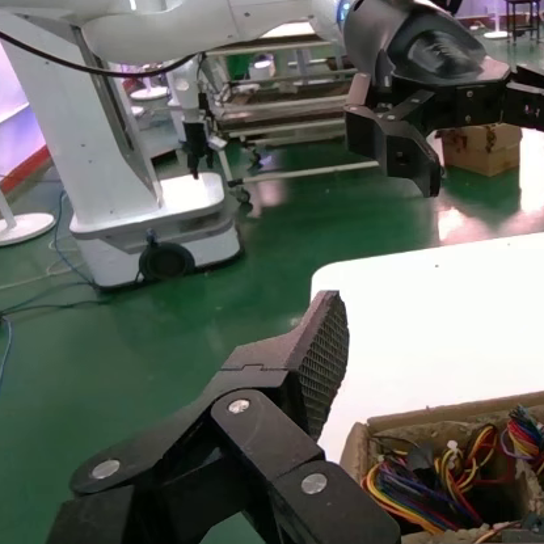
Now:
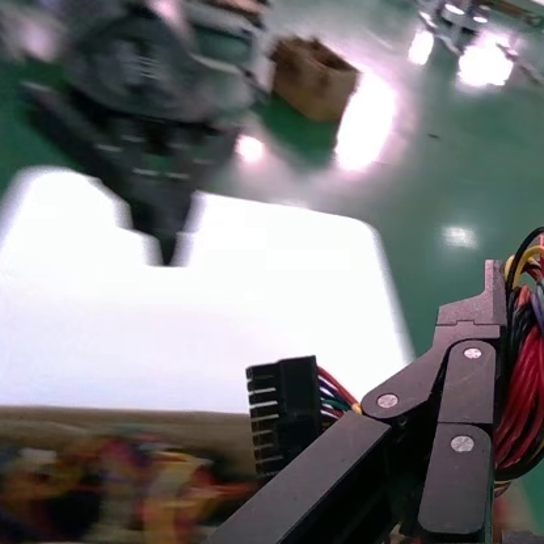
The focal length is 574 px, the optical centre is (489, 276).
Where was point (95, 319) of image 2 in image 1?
[402, 370]
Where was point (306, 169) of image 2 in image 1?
[501, 220]
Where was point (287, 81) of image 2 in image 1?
[459, 151]
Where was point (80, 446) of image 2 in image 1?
[472, 439]
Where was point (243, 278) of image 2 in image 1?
[505, 306]
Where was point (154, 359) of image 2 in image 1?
[462, 392]
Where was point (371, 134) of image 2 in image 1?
out of view
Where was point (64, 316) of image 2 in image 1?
[379, 374]
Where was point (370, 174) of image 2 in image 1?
out of view
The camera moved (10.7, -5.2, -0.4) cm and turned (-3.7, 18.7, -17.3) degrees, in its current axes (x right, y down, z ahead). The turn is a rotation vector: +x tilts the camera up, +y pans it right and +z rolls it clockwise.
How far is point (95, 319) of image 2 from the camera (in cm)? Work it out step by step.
Match in image 1: (402, 370)
Lens distortion: too large to triangulate
Estimated depth ≈ 71.0 cm
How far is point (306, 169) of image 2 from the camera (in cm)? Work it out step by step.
Match in image 1: (501, 220)
Lens distortion: small
Without the rotation = (501, 220) rotated by (3.7, -18.7, 17.3) degrees = (334, 157)
Disparity in x = 334 - 306 = 28 px
Pixels from centre = 334 - 489 = -155 px
Depth = (focal length * move right - pixels from centre * move ahead) / disparity = (574 * 10.7 - (-155) * (-0.4)) / 28 = (6141.8 - 62) / 28 = 6079.8 / 28 = 217.1 cm
